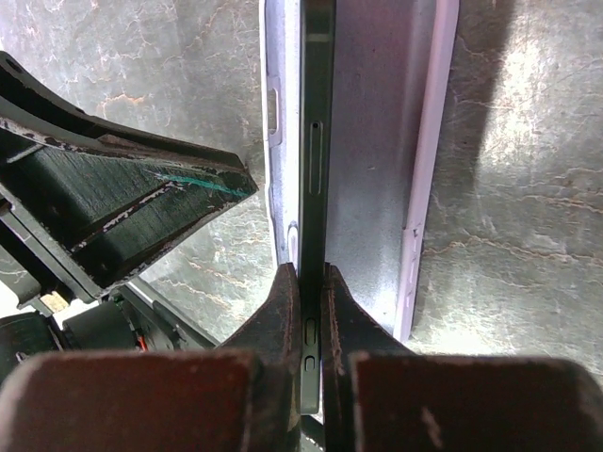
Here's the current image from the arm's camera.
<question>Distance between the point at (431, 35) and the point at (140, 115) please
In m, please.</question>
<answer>It comes to 0.227 metres.</answer>
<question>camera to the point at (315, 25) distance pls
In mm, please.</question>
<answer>The depth is 85 millimetres.</answer>
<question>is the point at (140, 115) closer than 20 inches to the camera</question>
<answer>Yes.</answer>
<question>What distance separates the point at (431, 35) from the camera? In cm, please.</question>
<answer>Roughly 12.6 centimetres from the viewpoint.</answer>
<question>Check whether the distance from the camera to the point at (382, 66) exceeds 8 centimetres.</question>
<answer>Yes.</answer>
